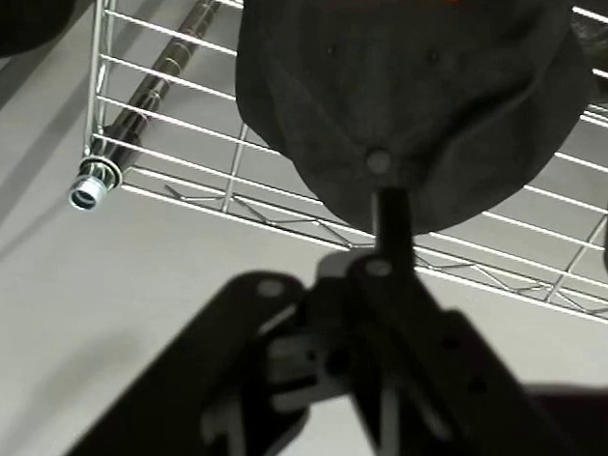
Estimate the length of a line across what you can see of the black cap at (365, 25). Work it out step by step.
Actual span ≈ 16.6 cm
Opposite edges: (242, 25), (569, 26)
Apparent span = sqrt((569 - 242)^2 + (26 - 25)^2) = 327 px
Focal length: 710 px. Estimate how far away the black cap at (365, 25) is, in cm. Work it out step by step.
Distance = focal length * actual span / apparent span = 710 * 16.6 / 327 = 36.0 cm
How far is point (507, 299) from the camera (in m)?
0.889
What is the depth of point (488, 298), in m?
0.888
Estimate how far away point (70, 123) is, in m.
1.017
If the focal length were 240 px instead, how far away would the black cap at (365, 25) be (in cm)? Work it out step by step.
Distance = focal length * actual span / apparent span = 240 * 16.6 / 327 = 12.2 cm
